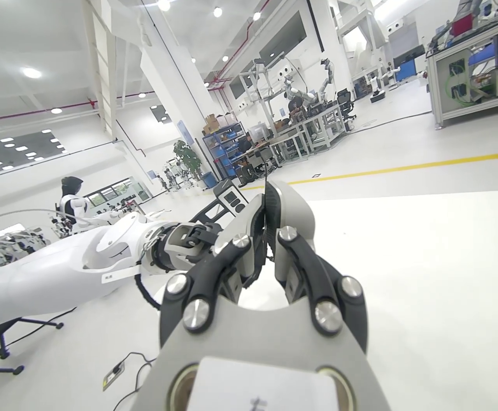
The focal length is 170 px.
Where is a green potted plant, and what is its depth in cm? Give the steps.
Position in the image: (182, 149)
Endpoints: (176, 142), (201, 172)
Span in the image = sqrt((201 - 176)^2 + (172 - 142)^2) = 39 px
Real span: about 130.7 cm
Depth = focal length * real span / span in the image = 170 * 130.7 / 39 = 569.7 cm
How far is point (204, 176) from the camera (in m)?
5.86
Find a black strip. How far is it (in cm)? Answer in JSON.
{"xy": [312, 10], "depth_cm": 544.5}
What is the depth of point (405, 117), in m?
3.54
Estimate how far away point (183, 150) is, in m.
5.86
